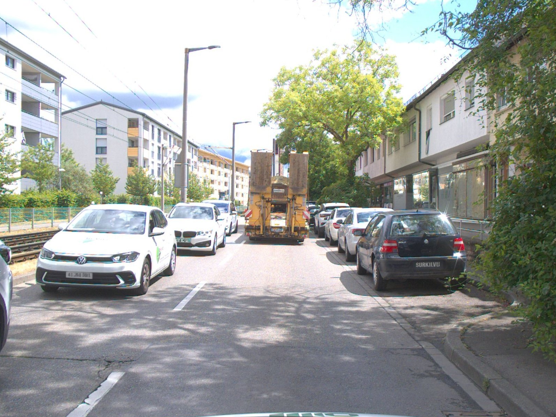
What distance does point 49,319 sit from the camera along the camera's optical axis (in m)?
7.32

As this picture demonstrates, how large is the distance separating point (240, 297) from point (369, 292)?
97.5 inches

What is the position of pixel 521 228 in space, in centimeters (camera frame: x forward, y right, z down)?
(548, 239, 19)

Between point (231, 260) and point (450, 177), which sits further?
point (450, 177)

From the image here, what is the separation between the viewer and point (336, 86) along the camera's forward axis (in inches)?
1309

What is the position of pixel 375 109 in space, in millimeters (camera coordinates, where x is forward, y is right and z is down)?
(29278, 5091, -4950)

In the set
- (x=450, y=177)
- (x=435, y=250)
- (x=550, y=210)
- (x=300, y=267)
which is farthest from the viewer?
(x=450, y=177)

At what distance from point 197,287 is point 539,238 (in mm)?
6394

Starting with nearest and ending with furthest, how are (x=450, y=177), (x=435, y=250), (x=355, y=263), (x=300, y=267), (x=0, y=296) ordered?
(x=0, y=296), (x=435, y=250), (x=300, y=267), (x=355, y=263), (x=450, y=177)

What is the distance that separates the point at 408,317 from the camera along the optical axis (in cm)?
814

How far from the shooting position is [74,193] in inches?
2011

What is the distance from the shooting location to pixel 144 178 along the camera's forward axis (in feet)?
239

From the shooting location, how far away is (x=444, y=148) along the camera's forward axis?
25.8m

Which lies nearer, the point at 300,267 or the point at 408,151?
the point at 300,267

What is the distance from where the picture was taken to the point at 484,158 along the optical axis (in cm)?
643

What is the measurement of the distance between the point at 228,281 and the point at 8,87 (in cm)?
4222

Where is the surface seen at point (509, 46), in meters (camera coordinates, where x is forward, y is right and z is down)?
(5.38, 2.23, -1.49)

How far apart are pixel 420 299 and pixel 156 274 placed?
4699 millimetres

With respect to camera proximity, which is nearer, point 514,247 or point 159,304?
point 514,247

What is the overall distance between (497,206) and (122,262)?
5902mm

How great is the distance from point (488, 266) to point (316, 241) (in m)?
19.1

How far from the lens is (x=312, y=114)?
102 ft

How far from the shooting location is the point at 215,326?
7.18 m
